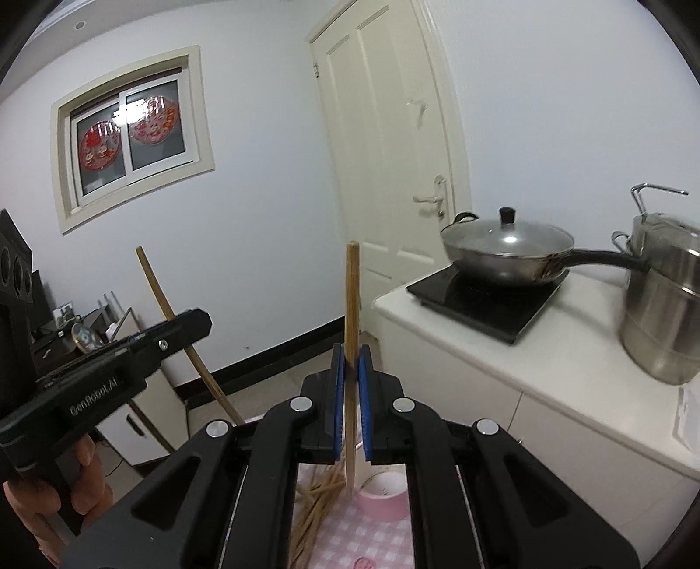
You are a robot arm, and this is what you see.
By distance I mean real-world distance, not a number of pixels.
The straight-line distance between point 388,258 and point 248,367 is 3.7ft.
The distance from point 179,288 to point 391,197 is 4.1ft.
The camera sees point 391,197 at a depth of 3.9ft.
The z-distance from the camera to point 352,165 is 4.5ft.
